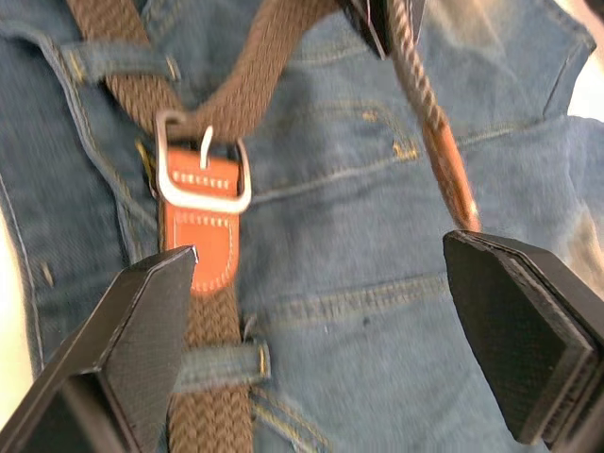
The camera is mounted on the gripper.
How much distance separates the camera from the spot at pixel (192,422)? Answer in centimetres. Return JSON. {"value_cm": 12.7}
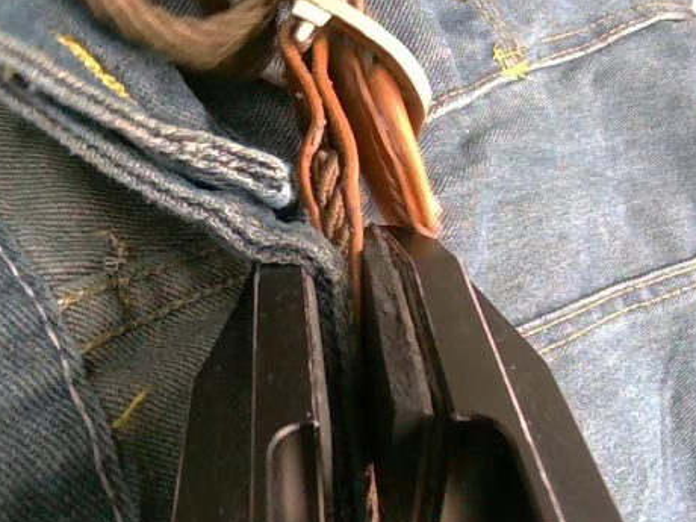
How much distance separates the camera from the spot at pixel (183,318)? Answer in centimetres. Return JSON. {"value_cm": 9.9}
